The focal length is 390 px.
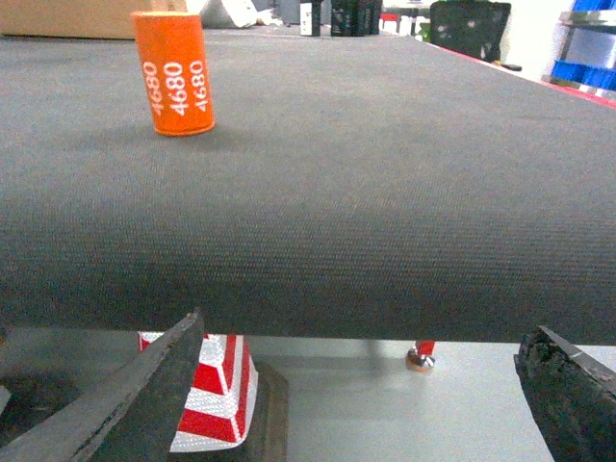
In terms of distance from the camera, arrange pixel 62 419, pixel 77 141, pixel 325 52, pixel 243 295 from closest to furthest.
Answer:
pixel 62 419 → pixel 243 295 → pixel 77 141 → pixel 325 52

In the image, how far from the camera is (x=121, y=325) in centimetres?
22.0

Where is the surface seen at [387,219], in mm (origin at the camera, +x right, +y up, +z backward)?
(40, 11, -214)

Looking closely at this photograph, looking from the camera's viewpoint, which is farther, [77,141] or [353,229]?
[77,141]

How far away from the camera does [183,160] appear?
0.26 m

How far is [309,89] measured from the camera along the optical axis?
0.47 metres

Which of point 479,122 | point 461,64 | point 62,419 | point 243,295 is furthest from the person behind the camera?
point 461,64

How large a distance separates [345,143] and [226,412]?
646 millimetres

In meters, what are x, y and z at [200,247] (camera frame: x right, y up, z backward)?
(-0.059, -0.004, -0.199)

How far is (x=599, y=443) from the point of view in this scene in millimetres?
73

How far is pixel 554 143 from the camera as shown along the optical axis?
30.9cm

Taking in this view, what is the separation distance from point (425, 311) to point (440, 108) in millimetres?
272

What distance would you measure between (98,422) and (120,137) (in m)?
0.28

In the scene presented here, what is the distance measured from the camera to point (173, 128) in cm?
29.9

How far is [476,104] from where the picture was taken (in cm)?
42.8

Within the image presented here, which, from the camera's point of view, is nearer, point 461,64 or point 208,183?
point 208,183

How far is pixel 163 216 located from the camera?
20.2 centimetres

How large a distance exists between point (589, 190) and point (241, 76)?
45.5 centimetres

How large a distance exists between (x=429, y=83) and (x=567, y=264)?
404 mm

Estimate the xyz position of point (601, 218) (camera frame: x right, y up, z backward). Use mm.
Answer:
(163, 13, -219)

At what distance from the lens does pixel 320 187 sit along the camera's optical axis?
8.97 inches

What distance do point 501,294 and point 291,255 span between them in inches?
4.56

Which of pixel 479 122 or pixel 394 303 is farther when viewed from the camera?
pixel 479 122
